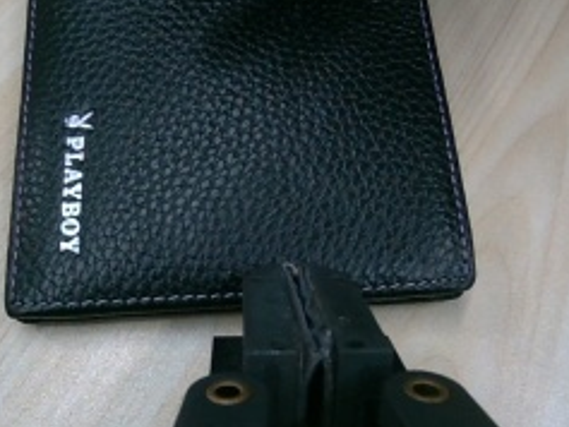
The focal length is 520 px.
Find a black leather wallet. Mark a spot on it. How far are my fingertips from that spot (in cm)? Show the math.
Where the fingertips would meet: at (296, 306), depth ~ 11.4 cm
Black leather wallet: at (236, 137), depth ~ 11.4 cm
Ahead = object depth - fingertip depth = 11.4 - 11.4 = 0.0 cm
Right of the fingertips ~ -1.3 cm
Down from the fingertips ~ -3.7 cm
Straight-line distance = sqrt(ahead**2 + right**2 + down**2) = sqrt(0.0**2 + (-1.3)**2 + (-3.7)**2) = 3.9 cm
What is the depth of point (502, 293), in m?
0.117
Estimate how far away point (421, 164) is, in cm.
11.3
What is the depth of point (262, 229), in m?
0.108
